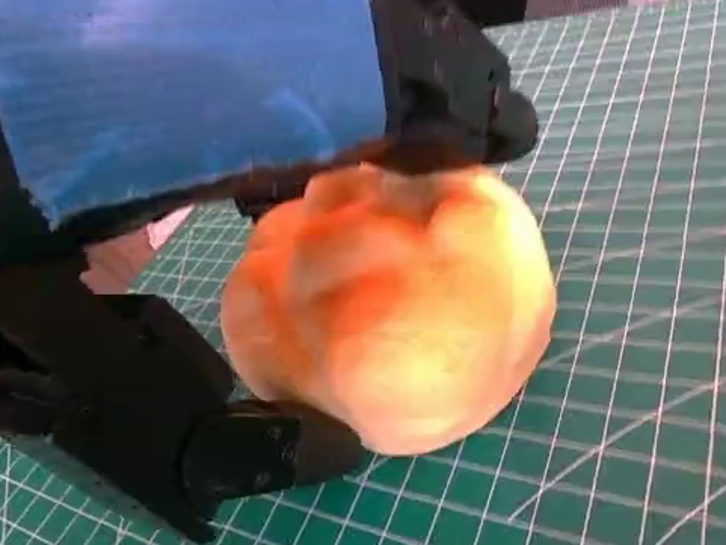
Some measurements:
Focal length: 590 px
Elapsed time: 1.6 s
Query: Find the depth of the spot at x=675, y=409.
Result: ~0.119 metres.
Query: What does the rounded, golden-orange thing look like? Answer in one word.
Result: Bread
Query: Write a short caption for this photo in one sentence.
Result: A black gripper holds a golden bread roll above a green gridded mat.
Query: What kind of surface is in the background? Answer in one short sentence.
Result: It is a green mat marked with a grid of white lines.
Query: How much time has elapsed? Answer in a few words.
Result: 1.6 s
